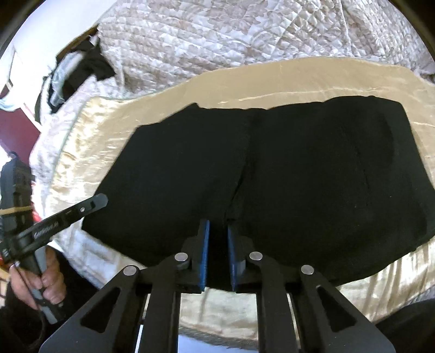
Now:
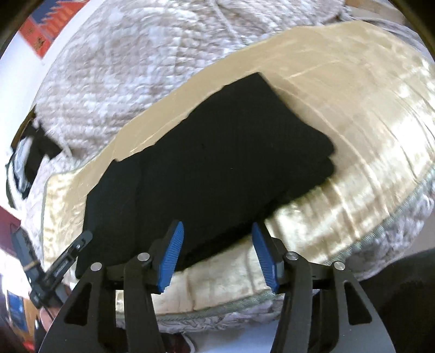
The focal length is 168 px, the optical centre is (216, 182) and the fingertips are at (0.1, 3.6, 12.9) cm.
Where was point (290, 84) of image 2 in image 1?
[414, 130]
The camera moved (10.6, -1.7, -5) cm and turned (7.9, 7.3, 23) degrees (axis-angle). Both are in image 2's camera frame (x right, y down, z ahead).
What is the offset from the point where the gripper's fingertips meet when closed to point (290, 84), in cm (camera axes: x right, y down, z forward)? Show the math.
Same point in image 1: (414, 130)
Lens distortion: too large to triangulate
Depth by eye ≈ 19.3 cm
Right of the camera ≈ 10.6 cm
Down from the camera ≈ -14.2 cm
From the fingertips = (right, down, depth) − fingertips = (10.6, -14.2, 19.3) − (0.1, 3.6, 12.9) = (10.5, -17.8, 6.4) cm
If I closed now, would that point be between the fingertips? no
